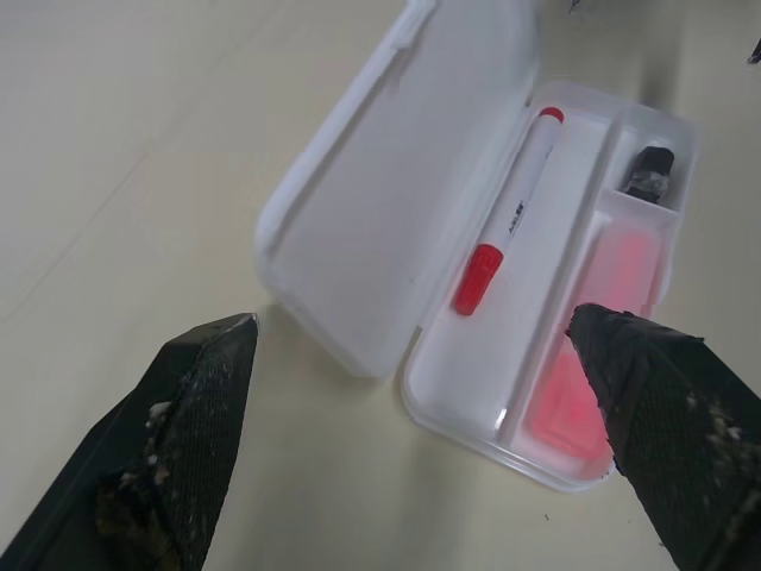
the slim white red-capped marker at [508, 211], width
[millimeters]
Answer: 14mm
